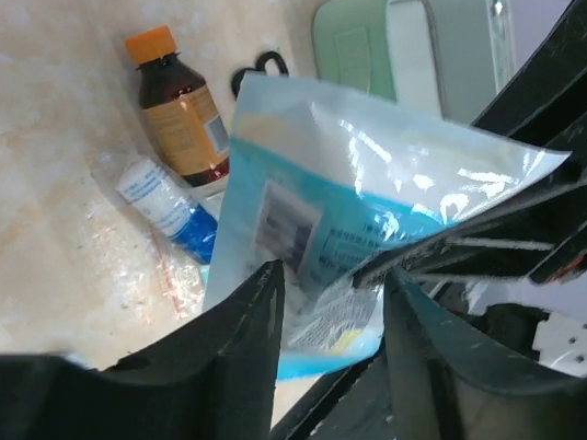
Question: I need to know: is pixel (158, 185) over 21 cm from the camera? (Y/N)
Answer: Y

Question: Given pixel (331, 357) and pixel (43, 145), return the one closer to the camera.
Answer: pixel (331, 357)

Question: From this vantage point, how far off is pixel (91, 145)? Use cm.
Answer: around 30.2 cm

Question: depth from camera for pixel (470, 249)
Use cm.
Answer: around 18.6 cm

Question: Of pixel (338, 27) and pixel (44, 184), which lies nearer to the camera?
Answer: pixel (44, 184)

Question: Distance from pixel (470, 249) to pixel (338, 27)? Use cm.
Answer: around 28.8 cm

